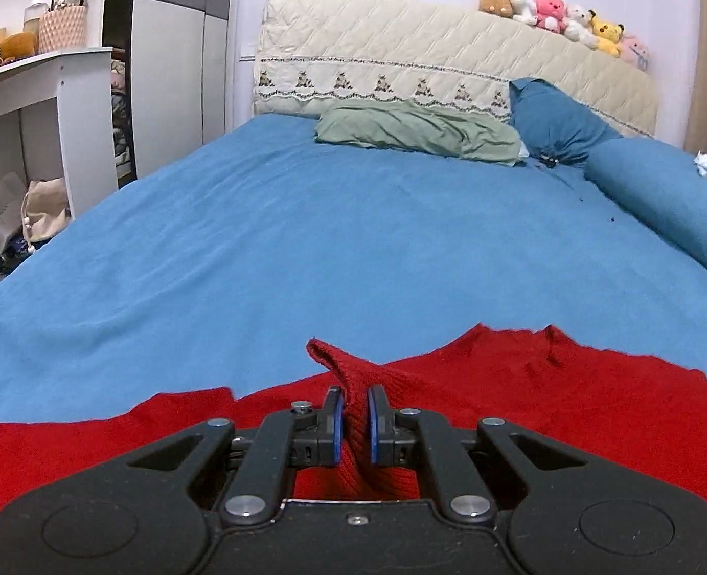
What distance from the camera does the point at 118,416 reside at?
0.209 m

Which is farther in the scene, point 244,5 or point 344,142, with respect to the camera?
point 244,5

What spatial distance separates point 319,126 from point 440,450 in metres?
1.114

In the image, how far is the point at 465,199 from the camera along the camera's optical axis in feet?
2.218

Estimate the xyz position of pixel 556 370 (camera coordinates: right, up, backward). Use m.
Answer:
(0.173, -0.069, -0.284)

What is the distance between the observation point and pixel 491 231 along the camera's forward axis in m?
0.558

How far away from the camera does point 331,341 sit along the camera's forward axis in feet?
1.004

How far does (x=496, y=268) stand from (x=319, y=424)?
15.54 inches

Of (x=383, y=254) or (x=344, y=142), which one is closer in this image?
(x=383, y=254)

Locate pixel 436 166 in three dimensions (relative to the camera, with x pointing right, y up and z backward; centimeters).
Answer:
(20.1, 29.7, -87.9)

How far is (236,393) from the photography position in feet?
0.809

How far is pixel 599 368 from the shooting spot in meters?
0.287

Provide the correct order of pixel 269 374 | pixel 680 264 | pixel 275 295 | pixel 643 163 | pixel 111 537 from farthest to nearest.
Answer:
pixel 643 163 → pixel 680 264 → pixel 275 295 → pixel 269 374 → pixel 111 537

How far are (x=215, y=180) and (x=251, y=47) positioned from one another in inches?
44.38

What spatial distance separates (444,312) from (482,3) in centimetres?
148.6

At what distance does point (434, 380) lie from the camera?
272 millimetres

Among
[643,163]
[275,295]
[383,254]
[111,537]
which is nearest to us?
[111,537]

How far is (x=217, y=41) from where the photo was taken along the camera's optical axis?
1.235m

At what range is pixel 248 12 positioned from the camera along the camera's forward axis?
1288mm

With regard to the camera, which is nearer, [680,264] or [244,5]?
[680,264]

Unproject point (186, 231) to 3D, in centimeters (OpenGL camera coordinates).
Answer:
(-21.5, 7.4, -45.4)

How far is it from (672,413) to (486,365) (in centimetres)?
18.7

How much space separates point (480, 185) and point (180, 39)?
108.7 cm
